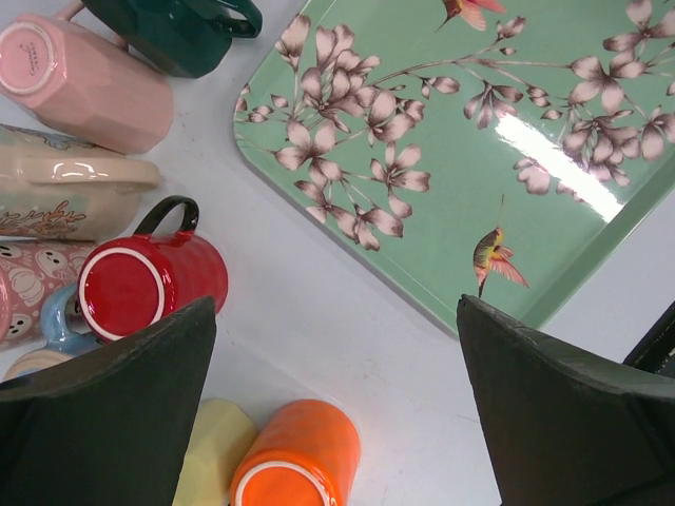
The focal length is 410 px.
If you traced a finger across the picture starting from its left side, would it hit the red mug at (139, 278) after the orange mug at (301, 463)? No.
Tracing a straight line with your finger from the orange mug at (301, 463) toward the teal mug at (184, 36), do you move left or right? Left.
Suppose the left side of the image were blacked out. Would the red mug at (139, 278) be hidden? Yes.
